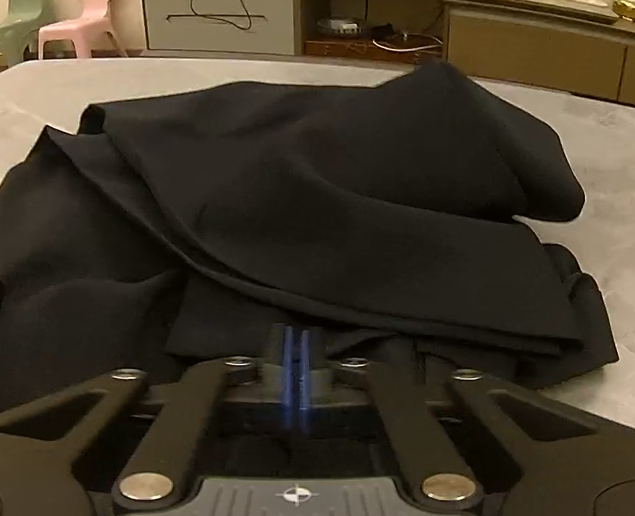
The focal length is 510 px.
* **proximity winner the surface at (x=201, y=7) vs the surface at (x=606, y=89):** the surface at (x=606, y=89)
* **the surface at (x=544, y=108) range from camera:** 0.50 meters
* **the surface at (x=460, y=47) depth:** 1.41 meters
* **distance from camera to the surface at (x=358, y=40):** 1.59 meters
